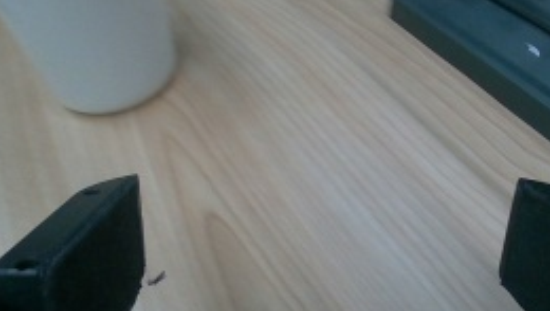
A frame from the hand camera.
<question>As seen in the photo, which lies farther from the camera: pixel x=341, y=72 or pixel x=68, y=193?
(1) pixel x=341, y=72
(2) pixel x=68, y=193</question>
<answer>(1) pixel x=341, y=72</answer>
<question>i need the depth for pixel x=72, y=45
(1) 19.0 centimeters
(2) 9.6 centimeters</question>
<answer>(1) 19.0 centimeters</answer>
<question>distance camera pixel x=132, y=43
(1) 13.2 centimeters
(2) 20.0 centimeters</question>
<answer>(2) 20.0 centimeters</answer>
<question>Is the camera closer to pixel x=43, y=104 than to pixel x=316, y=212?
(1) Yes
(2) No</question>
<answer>(2) No</answer>
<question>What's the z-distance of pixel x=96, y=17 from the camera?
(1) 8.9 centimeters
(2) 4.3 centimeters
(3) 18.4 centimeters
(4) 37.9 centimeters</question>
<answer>(3) 18.4 centimeters</answer>
